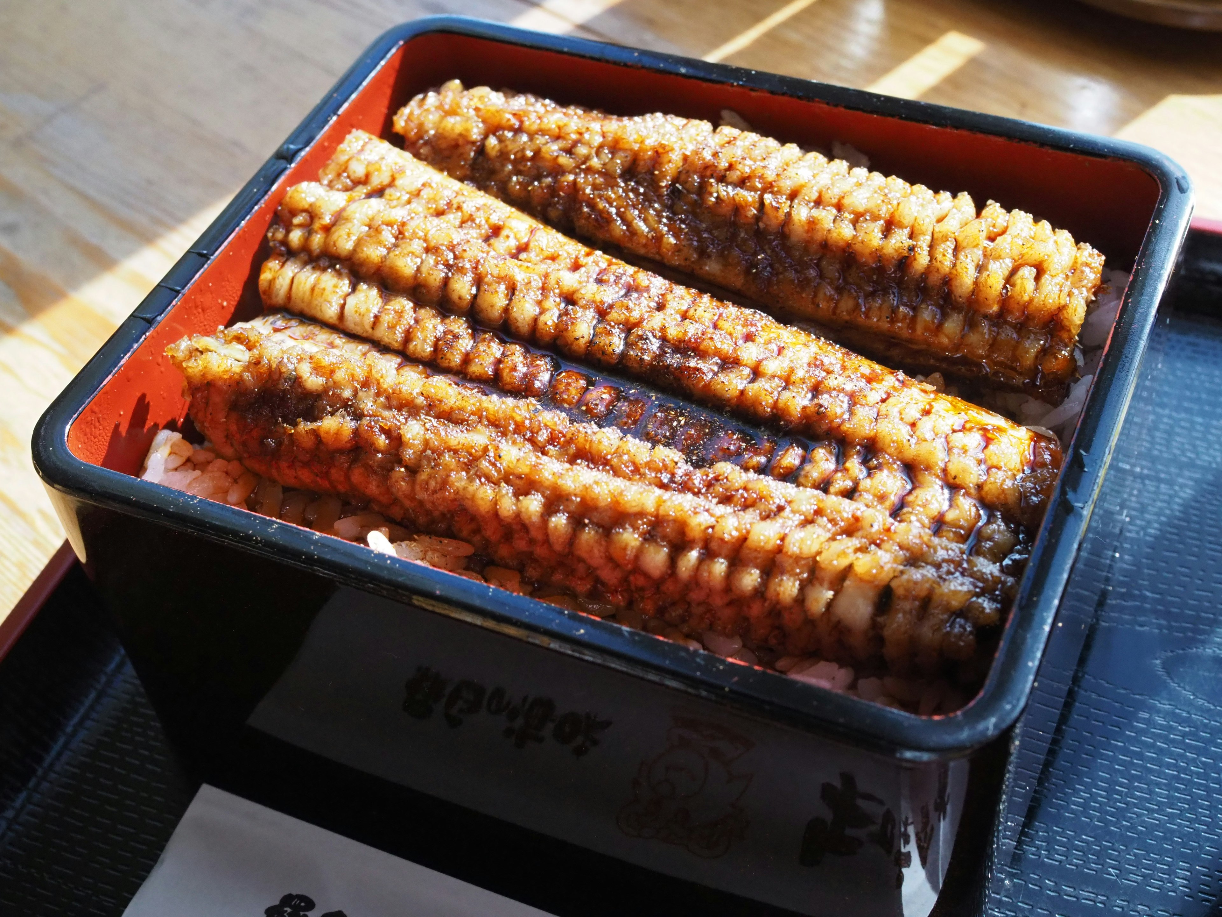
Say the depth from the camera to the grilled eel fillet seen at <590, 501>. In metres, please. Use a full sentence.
The distance from the camera to the grilled eel fillet seen at <590, 501> is 0.275 m.
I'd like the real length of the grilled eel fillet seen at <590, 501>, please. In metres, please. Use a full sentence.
Measured end to end, the grilled eel fillet seen at <590, 501> is approximately 0.147 m.
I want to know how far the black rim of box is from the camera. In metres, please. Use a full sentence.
The camera is separated from the black rim of box by 0.248 m.
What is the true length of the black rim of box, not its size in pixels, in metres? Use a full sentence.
Tip to tip, the black rim of box measures about 0.167 m.
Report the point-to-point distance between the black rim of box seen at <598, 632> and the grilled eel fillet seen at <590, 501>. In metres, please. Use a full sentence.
In the real scene, the black rim of box seen at <598, 632> and the grilled eel fillet seen at <590, 501> are separated by 0.033 m, point to point.
